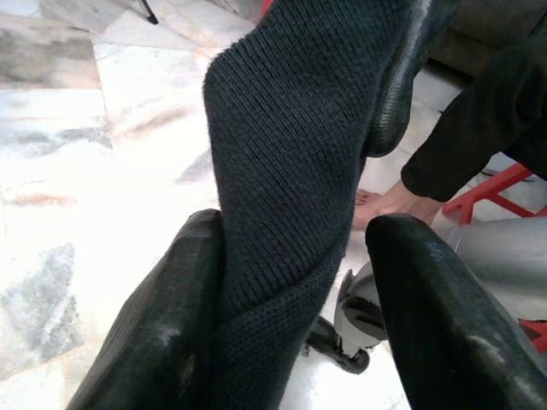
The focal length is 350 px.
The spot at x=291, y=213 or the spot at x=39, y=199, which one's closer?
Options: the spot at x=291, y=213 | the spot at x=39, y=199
the spot at x=291, y=213
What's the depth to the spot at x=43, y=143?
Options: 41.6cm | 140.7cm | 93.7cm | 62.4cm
93.7cm
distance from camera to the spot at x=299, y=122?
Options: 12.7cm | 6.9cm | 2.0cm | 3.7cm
6.9cm
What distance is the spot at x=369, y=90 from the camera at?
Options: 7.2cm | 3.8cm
7.2cm
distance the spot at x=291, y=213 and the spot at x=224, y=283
2.0cm.
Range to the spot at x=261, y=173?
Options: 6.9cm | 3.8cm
6.9cm
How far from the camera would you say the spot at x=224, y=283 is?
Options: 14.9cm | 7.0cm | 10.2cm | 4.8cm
7.0cm
